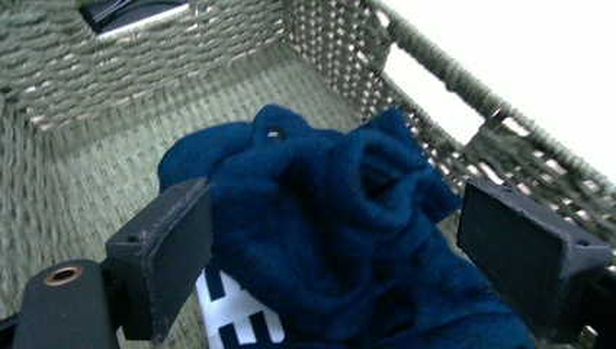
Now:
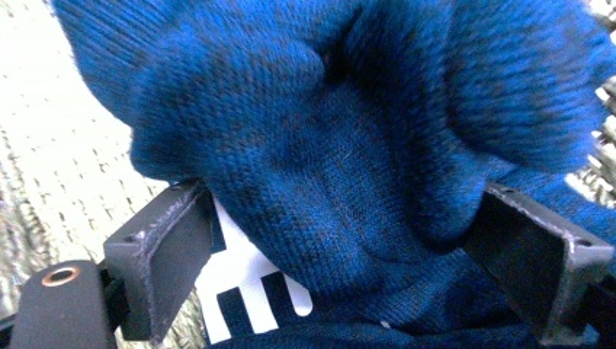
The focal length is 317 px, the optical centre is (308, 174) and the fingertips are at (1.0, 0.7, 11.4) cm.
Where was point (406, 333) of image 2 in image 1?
[347, 344]
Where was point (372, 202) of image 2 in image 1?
[313, 259]
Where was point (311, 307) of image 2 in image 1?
[283, 336]
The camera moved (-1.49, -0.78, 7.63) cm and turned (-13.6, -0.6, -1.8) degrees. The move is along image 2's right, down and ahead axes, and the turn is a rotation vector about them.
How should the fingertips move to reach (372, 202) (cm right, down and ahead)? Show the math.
Match in image 1: (313, 259)
Lens distortion: small
Corrected for the turn = (313, 259) rotated by (13.6, 0.6, 1.8) degrees = (315, 182)
Disparity in x = 315 − 372 = -57 px
Pixels from centre = 315 − 308 = 7 px
Depth = (focal length × move right − pixels from centre × move ahead) / disparity = (317 × (-1.49) − 7 × 7.63) / (-57) = (-472.33 − 53.41) / (-57) = -525.74 / (-57) = 9.2 cm
Right of the camera = (x − centre x) × depth / focal length = (372 − 308) × 9.2 / 317 = 1.9 cm
Down from the camera = (y − centre y) × depth / focal length = (202 − 174) × 9.2 / 317 = 0.8 cm
Offset = (right, down, depth) − fingertips = (1.9, 0.8, 9.2) − (1.0, 0.7, 11.4) = (0.9, 0.1, -2.2) cm
Would closing now pinch that exact spot? yes
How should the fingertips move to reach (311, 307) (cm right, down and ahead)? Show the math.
Match in image 1: (283, 336)
Lens distortion: small
Corrected for the turn = (283, 336) rotated by (13.6, 0.6, 1.8) degrees = (285, 249)
Disparity in y = 249 − 307 = -58 px
Pixels from centre = 249 − 174 = 75 px
Depth = (focal length × move down − pixels from centre × move ahead) / disparity = (317 × (-0.78) − 75 × 7.63) / (-58) = (-247.26 − 572.25) / (-58) = -819.51 / (-58) = 14.1 cm
Right of the camera = (x − centre x) × depth / focal length = (311 − 308) × 14.1 / 317 = 0.1 cm
Down from the camera = (y − centre y) × depth / focal length = (307 − 174) × 14.1 / 317 = 5.9 cm
Offset = (right, down, depth) − fingertips = (0.1, 5.9, 14.1) − (1.0, 0.7, 11.4) = (-0.9, 5.2, 2.7) cm
Would closing now pinch that exact spot? no
